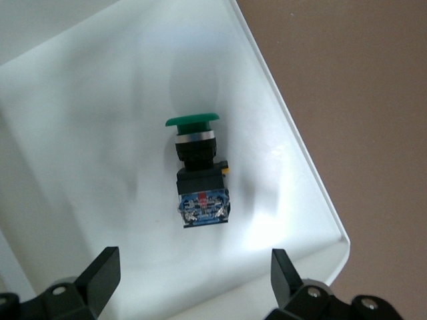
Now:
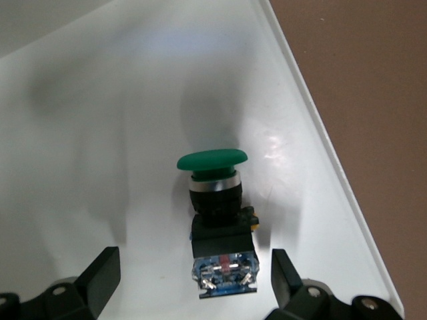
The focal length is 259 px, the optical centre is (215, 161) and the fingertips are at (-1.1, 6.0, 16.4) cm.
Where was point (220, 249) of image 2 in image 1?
[199, 187]
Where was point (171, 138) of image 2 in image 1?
[162, 107]
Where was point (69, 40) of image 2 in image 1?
[85, 32]
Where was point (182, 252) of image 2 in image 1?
[172, 199]
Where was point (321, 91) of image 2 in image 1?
[292, 72]
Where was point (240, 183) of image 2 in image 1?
[214, 137]
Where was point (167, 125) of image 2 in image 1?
[159, 97]
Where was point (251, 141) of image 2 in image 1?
[224, 109]
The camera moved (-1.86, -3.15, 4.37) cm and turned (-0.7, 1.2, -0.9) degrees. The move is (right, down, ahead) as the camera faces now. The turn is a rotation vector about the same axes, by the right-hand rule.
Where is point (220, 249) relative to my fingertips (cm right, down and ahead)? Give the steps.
Match in image 1: (199, 187)
Lens distortion: small
Corrected for the turn = (199, 187) rotated by (0.7, -1.2, 0.9) degrees = (193, 184)
Parallax in y = 184 − 249 = -65 px
Pixels from centre = 184 − 161 = 23 px
Depth = (focal length × move down − pixels from centre × move ahead) ÷ parallax = (259 × (-3.15) − 23 × 4.37) ÷ (-65) = (-815.85 − 100.51) ÷ (-65) = -916.36 ÷ (-65) = 14.1 cm
Right of the camera = (x − centre x) × depth ÷ focal length = (220 − 215) × 14.1 ÷ 259 = 0.3 cm
Down from the camera = (y − centre y) × depth ÷ focal length = (249 − 161) × 14.1 ÷ 259 = 4.8 cm
Offset = (right, down, depth) − fingertips = (0.3, 4.8, 14.1) − (-1.1, 6.0, 16.4) = (1.4, -1.2, -2.3) cm
Between the fingers? maybe
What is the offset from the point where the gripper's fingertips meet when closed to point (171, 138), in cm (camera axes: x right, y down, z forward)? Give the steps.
Match in image 1: (162, 107)
Lens distortion: small
Corrected for the turn = (162, 107) rotated by (0.7, -1.2, 0.9) degrees = (157, 103)
Parallax in y = 103 − 138 = -35 px
Pixels from centre = 103 − 161 = -58 px
Depth = (focal length × move down − pixels from centre × move ahead) ÷ parallax = (259 × (-3.15) − (-58) × 4.37) ÷ (-35) = (-815.85 − (-253.46)) ÷ (-35) = -562.39 ÷ (-35) = 16.1 cm
Right of the camera = (x − centre x) × depth ÷ focal length = (171 − 215) × 16.1 ÷ 259 = -2.7 cm
Down from the camera = (y − centre y) × depth ÷ focal length = (138 − 161) × 16.1 ÷ 259 = -1.4 cm
Offset = (right, down, depth) − fingertips = (-2.7, -1.4, 16.1) − (-1.1, 6.0, 16.4) = (-1.6, -7.4, -0.3) cm
Between the fingers? no
